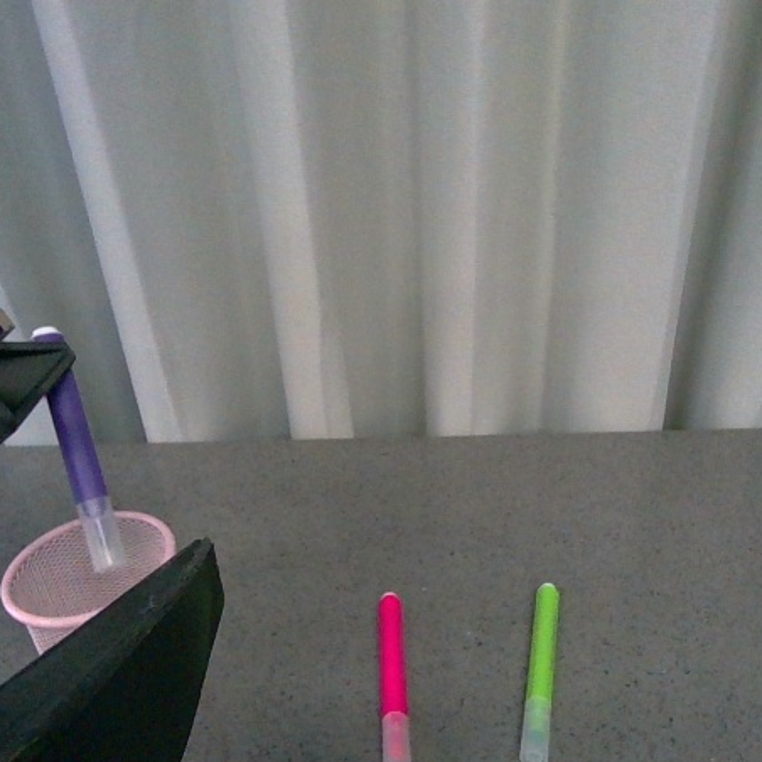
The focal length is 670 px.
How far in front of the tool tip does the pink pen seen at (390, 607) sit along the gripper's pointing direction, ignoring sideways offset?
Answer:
10.2 inches forward.
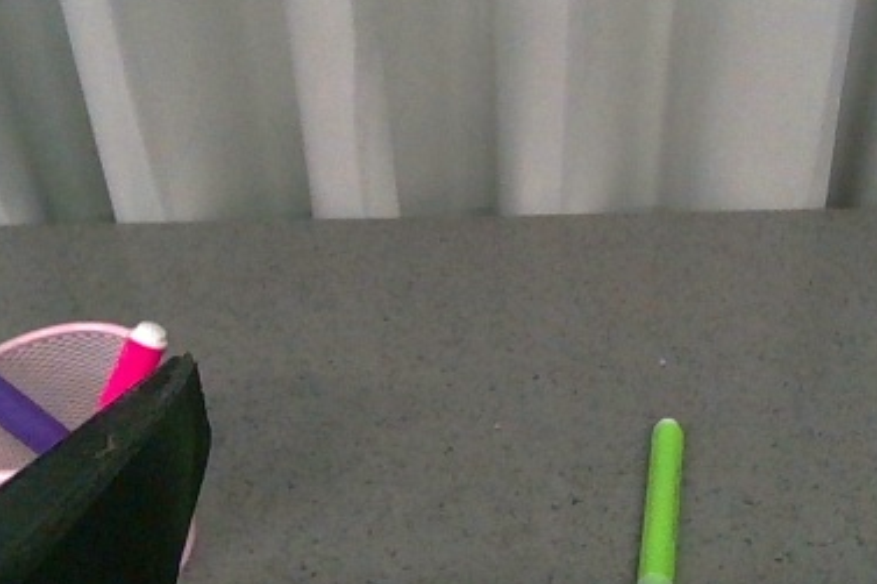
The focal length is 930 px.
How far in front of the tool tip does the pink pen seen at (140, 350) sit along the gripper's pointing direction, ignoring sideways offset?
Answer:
8.4 inches forward.
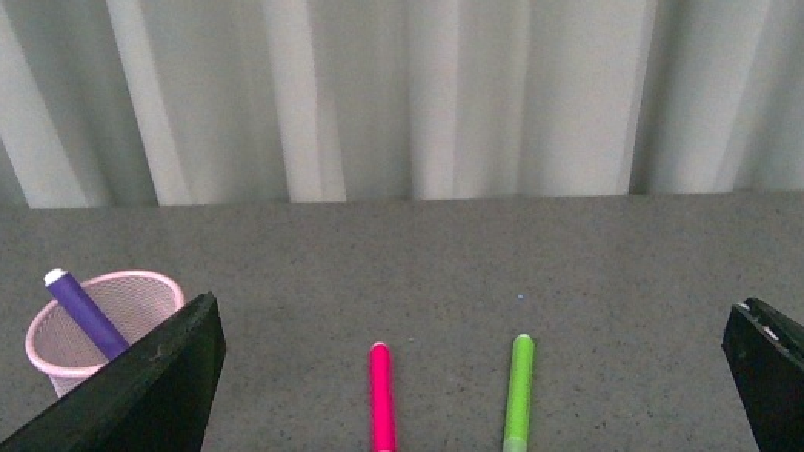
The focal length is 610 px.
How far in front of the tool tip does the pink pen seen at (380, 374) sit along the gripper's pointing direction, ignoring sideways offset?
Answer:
9.4 inches forward.
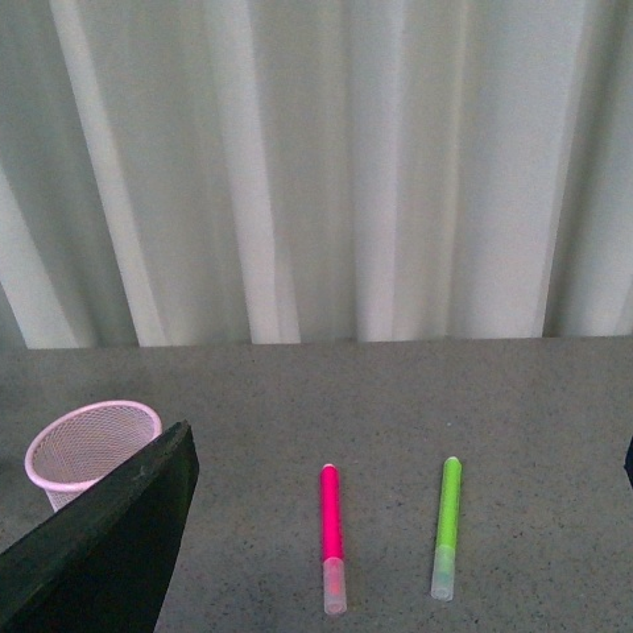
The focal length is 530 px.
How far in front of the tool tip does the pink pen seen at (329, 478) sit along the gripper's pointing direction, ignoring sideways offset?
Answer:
10.1 inches forward.
